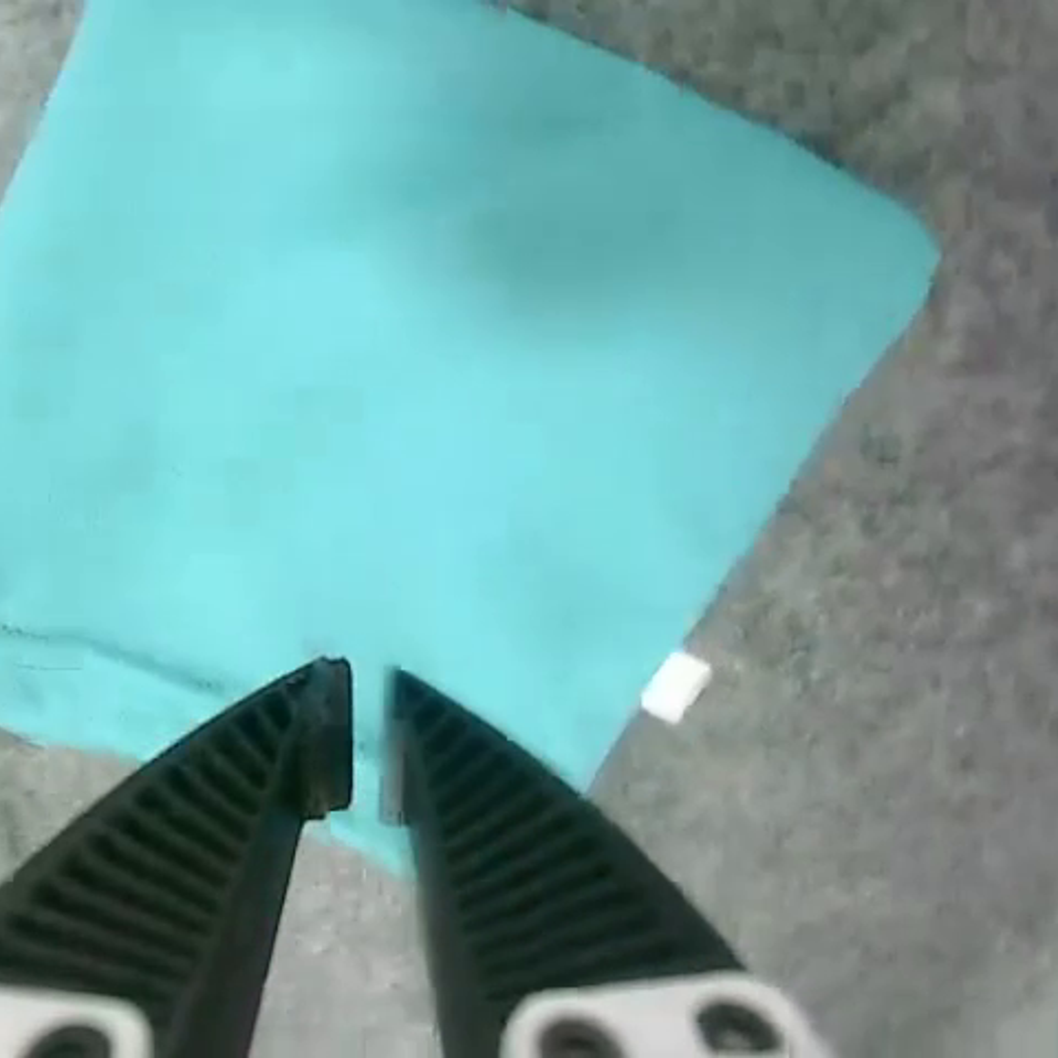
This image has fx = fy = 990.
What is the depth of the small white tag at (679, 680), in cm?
22.6
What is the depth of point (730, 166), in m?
0.187
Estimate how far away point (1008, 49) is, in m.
0.177
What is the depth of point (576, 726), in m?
0.222
